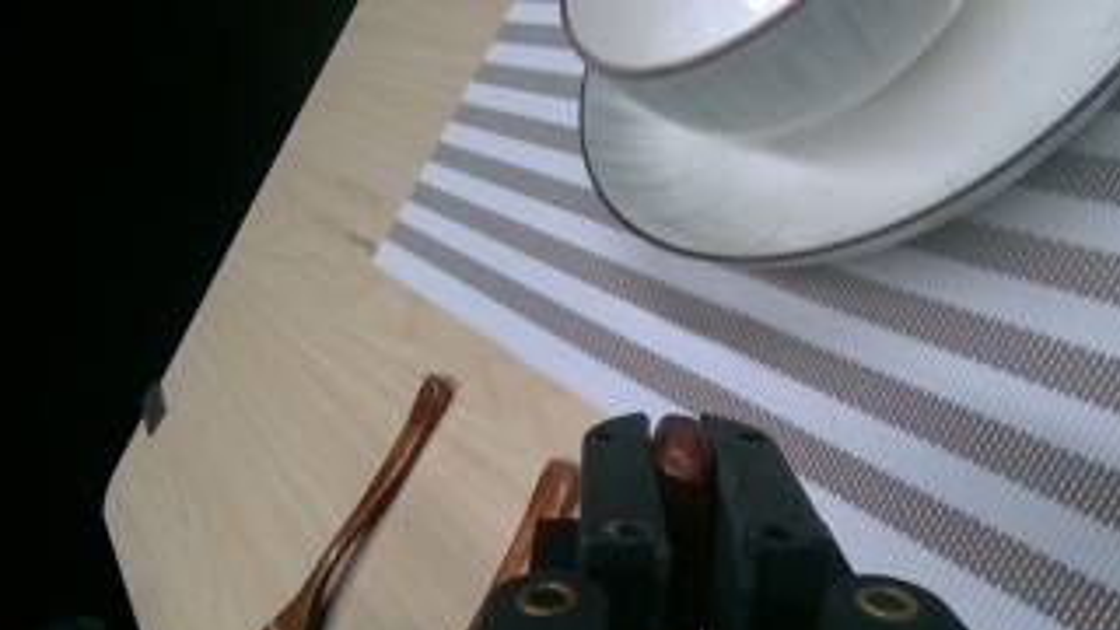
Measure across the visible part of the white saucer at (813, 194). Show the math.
Real size ≈ 13.8 cm
Opposite edges: (597, 186), (1113, 90)
Size in pixels = √((1113 − 597)² + (186 − 90)²) = 525 px
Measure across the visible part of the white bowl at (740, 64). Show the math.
Real size ≈ 7.7 cm
Opposite edges: (589, 68), (904, 68)
Size in pixels = 904 − 589 = 315 px
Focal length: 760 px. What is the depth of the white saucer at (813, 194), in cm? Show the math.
Distance = focal length × real size ÷ size in pixels = 760 × 13.8 ÷ 525 = 20.0 cm
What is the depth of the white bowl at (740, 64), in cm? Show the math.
Distance = focal length × real size ÷ size in pixels = 760 × 7.7 ÷ 315 = 18.6 cm
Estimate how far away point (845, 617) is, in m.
0.07
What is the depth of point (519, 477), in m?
0.28
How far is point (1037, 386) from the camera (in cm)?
17.5
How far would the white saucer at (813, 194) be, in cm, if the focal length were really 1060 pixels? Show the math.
Distance = focal length × real size ÷ size in pixels = 1060 × 13.8 ÷ 525 = 27.9 cm
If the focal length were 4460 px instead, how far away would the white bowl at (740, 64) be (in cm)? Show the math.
Distance = focal length × real size ÷ size in pixels = 4460 × 7.7 ÷ 315 = 109.0 cm
